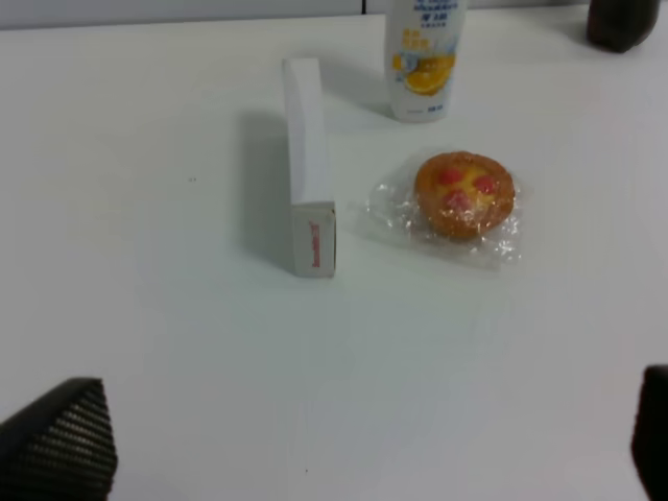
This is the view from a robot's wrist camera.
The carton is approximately 2.6 cm in width.
